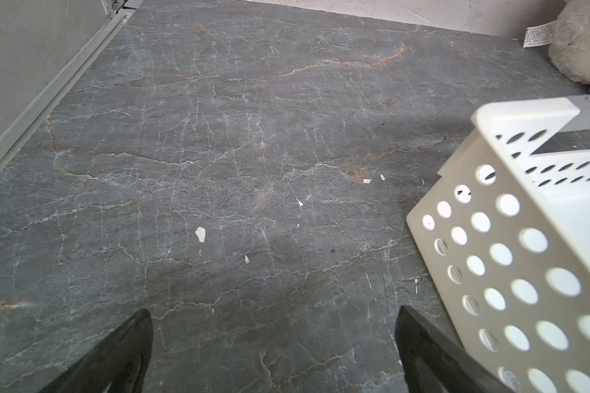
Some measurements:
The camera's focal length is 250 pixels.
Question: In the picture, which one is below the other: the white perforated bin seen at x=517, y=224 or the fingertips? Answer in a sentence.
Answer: The fingertips appear below the white perforated bin seen at x=517, y=224 in the picture.

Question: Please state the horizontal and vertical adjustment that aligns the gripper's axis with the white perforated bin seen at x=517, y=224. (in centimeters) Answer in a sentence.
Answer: Move 9.8 centimetres right and 3.3 centimetres up.

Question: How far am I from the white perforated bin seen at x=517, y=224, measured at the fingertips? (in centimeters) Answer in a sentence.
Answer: Distance is 10.5 centimetres.

